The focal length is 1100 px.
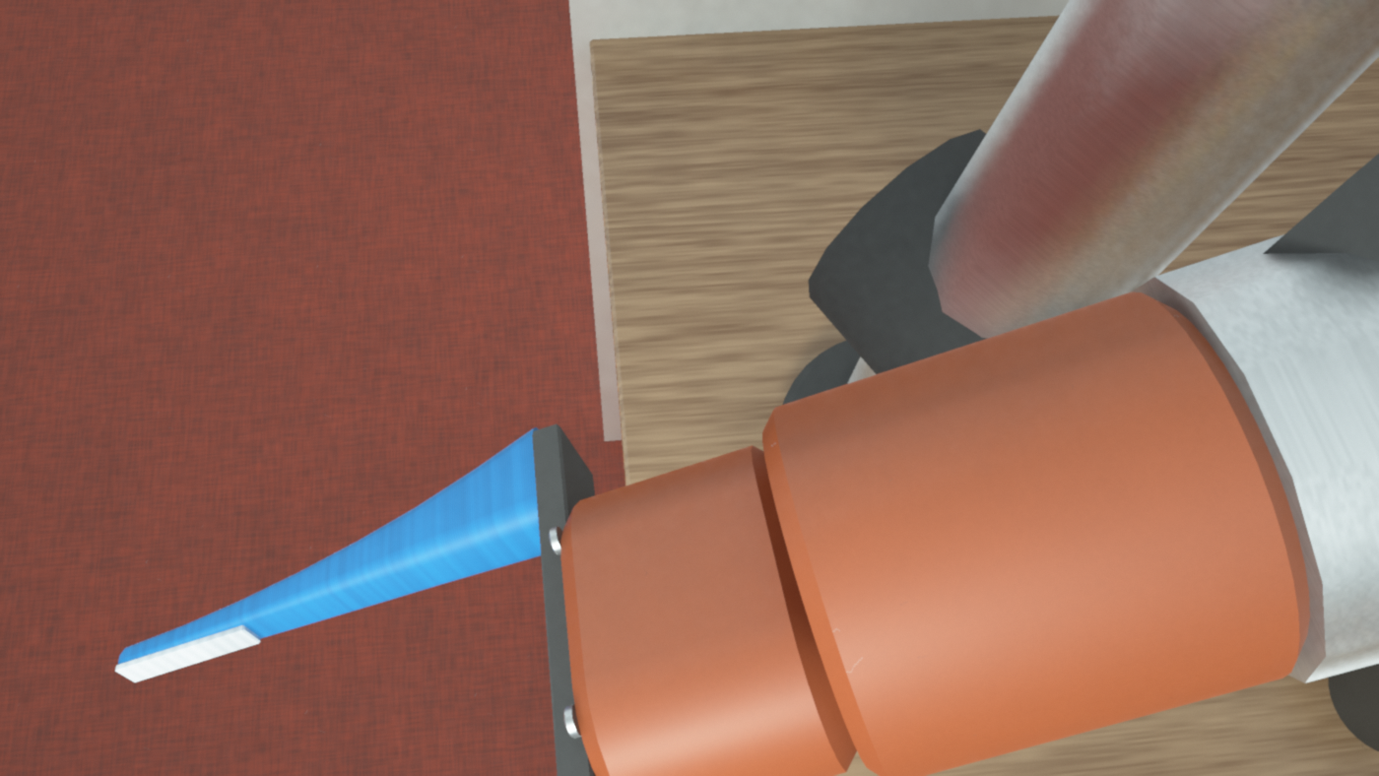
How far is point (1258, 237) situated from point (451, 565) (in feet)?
1.842

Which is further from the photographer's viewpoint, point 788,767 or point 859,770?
point 859,770

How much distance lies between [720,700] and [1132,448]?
6.9 cm

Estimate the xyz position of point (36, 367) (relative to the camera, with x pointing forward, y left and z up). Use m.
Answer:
(1.334, 0.794, 0.025)

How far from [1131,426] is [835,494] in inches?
1.65

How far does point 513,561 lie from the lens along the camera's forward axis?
0.712 feet

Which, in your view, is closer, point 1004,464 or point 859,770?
point 1004,464

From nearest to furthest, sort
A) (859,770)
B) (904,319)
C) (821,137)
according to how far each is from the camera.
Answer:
(904,319)
(859,770)
(821,137)

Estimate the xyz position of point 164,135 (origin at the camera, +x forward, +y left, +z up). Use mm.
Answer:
(1463, 699, 337)

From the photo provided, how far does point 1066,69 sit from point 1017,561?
17.1cm

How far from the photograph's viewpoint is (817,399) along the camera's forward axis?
0.180m

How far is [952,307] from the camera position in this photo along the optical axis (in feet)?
1.168

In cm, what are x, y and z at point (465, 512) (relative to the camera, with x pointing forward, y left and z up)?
(21.3, 4.3, -2.4)

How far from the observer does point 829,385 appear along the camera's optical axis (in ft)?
1.764

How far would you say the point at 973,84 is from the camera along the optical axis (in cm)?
65.1

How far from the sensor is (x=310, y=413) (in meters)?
1.329

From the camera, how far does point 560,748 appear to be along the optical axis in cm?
17.4

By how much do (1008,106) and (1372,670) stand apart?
0.357 meters

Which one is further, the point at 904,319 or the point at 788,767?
the point at 904,319

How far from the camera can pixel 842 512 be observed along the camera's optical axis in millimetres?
158

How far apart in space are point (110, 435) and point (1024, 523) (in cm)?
137.1

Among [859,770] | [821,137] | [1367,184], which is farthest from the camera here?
[821,137]

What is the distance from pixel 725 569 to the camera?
174mm
